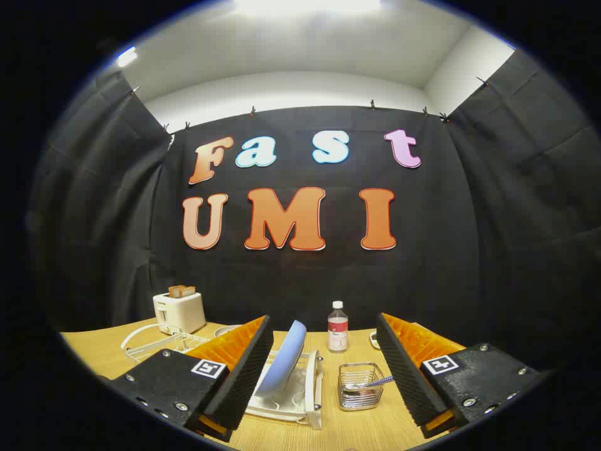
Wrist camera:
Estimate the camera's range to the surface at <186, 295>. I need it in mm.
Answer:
Depth: 604 mm.
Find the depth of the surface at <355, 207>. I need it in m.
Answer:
The surface at <355, 207> sits about 0.850 m away.
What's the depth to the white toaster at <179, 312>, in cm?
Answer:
I'd say 51.8 cm.
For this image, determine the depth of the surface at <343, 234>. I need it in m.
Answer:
I'd estimate 0.824 m.
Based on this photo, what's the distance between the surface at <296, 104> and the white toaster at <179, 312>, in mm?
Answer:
roughly 1468 mm
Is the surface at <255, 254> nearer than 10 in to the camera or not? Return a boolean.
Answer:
False
